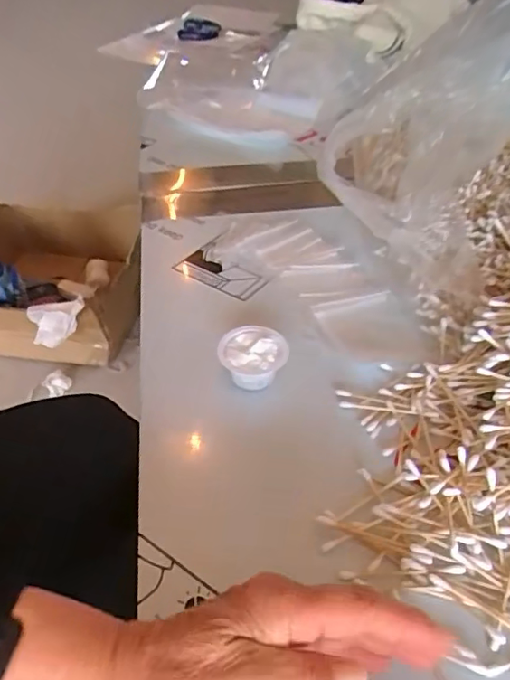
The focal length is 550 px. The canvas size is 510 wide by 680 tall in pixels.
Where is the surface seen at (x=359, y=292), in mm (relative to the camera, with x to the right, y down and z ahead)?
(96, -44, 507)

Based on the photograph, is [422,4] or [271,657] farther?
[422,4]

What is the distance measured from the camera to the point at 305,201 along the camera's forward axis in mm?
660

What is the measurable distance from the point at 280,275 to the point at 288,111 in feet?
1.29

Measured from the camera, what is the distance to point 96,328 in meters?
1.03

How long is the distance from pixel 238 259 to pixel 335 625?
15.14 inches

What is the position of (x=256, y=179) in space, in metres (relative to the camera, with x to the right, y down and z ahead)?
(0.002, -0.199, 0.686)

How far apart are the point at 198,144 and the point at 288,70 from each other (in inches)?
8.34

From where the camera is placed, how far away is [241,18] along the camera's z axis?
1.32 m

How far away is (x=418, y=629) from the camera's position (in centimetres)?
24.2

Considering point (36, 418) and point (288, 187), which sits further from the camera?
point (288, 187)

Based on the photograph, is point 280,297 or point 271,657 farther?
point 280,297

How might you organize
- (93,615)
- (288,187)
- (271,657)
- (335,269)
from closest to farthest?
(271,657) → (93,615) → (335,269) → (288,187)

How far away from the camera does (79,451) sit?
1.273 feet

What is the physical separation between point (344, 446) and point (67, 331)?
732 mm

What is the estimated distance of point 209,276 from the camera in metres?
0.54

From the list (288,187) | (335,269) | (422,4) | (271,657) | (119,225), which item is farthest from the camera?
(119,225)

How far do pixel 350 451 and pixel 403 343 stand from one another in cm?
11.7

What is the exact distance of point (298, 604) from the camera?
0.750ft

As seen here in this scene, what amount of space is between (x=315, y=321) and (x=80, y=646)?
324 mm

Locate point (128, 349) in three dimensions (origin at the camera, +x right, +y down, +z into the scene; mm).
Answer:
(-264, 20, 1147)

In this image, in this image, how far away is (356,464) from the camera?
0.38 meters

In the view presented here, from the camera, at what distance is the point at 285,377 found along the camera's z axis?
440 millimetres
